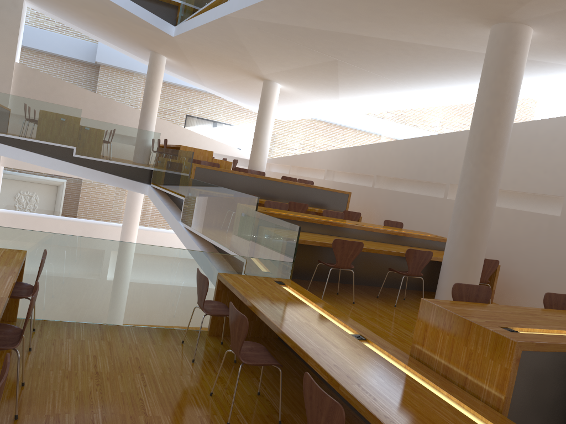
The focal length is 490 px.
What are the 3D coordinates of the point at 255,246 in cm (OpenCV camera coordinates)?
(-33, 41, 575)

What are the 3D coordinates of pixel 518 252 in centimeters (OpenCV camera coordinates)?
(329, 57, 686)

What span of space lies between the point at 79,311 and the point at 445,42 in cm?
540

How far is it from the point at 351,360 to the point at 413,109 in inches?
301

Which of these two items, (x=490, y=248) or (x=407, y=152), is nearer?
(x=490, y=248)

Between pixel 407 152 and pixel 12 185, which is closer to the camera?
pixel 407 152

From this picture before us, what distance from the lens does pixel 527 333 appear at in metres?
2.72

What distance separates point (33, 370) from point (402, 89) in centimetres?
784

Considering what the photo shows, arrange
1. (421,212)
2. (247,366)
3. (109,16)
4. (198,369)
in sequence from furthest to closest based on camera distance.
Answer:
(109,16), (421,212), (247,366), (198,369)

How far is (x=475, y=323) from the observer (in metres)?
2.76

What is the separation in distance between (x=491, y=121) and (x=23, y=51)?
12.9 metres

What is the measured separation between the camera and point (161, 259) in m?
4.51

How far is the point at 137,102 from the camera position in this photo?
48.3ft

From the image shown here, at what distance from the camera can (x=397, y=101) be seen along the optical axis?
33.3ft

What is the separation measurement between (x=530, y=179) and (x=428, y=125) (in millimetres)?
2718

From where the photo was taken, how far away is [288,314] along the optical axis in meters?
3.63

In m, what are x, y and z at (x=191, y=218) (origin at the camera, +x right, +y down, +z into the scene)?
(-1.48, 0.11, 7.92)

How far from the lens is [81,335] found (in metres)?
4.07

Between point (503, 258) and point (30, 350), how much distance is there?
20.1ft

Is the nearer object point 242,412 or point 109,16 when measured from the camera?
point 242,412

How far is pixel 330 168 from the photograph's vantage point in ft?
39.7

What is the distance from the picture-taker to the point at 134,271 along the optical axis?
4.45m

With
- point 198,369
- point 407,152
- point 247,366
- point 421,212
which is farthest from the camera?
point 407,152
